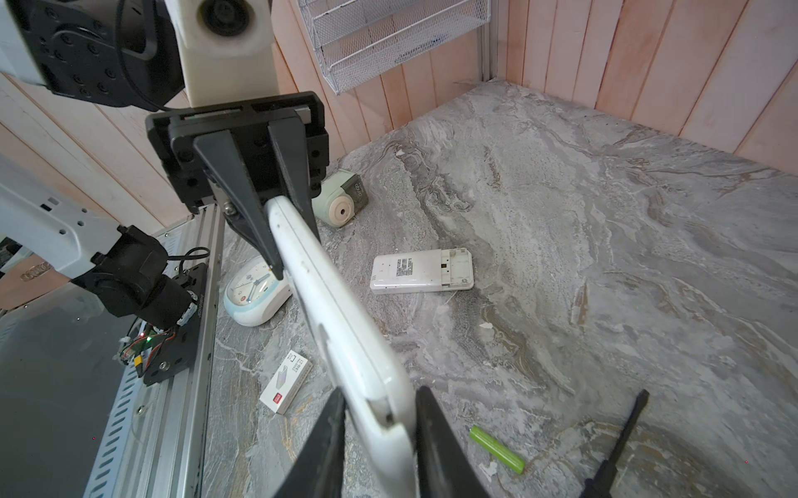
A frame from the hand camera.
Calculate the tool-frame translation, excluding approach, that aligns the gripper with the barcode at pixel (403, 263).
right: 3.5 centimeters, then down: 9.9 centimeters
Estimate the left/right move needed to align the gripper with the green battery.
right: 8.7 centimeters
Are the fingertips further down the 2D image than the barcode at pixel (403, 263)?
yes
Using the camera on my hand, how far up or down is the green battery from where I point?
down: 15.1 centimeters
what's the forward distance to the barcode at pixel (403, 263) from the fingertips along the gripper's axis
about 25.4 centimeters
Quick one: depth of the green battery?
about 23.1 centimeters
